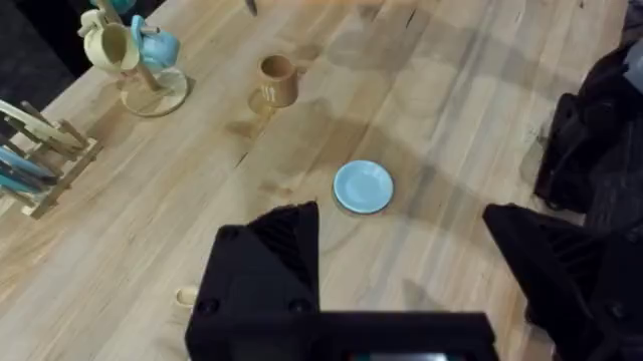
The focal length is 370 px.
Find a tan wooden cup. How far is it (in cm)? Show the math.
Position in the image: (277, 70)
Edge pixels: (276, 54), (279, 106)
Apparent span = sqrt((279 - 276)^2 + (106 - 54)^2) = 52 px
Real span ≈ 7.6 cm
Distance = focal length * real span / apparent span = 370 * 7.6 / 52 = 54.1 cm
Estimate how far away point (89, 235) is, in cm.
46.6
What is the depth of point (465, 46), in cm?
63.1
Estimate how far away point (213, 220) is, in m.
0.477
